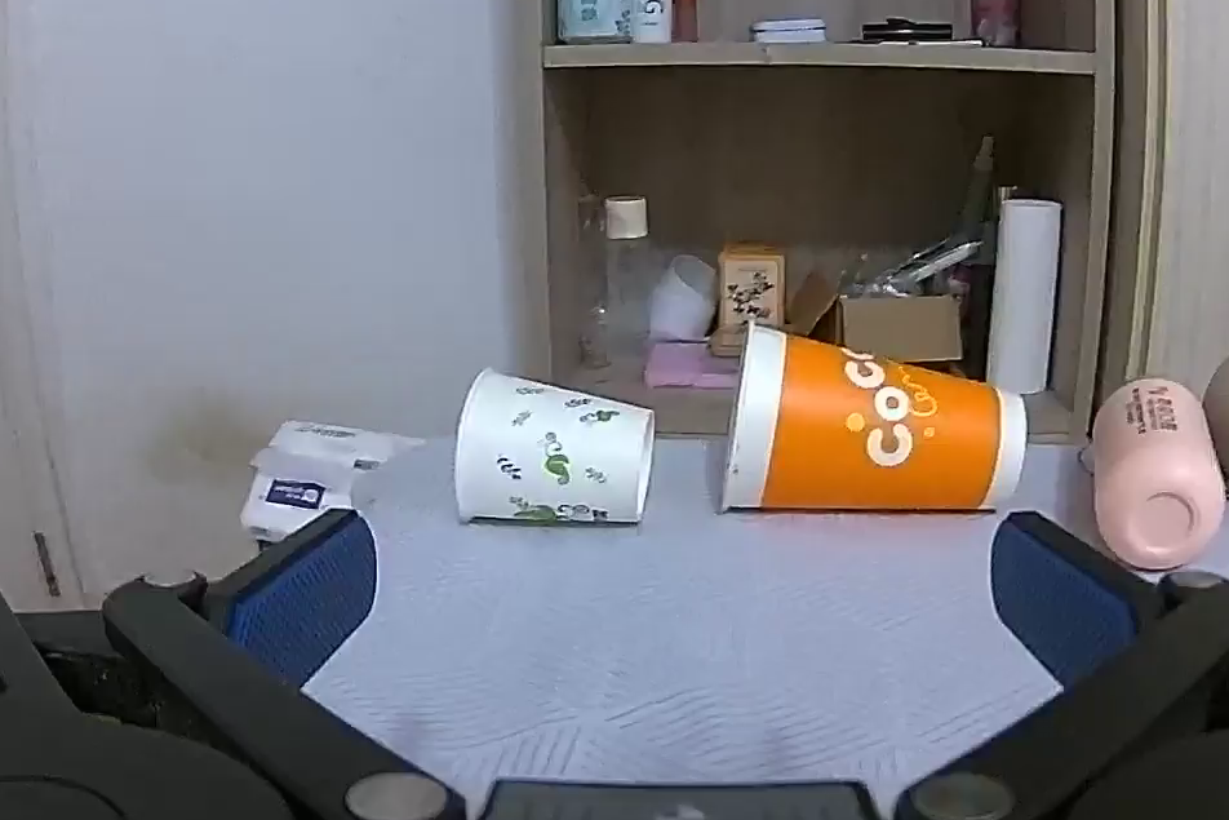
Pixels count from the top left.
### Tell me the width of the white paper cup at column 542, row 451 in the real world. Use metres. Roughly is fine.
0.06

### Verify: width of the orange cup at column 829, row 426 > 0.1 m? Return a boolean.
False

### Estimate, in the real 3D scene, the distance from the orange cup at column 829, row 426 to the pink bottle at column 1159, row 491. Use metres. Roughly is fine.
0.15

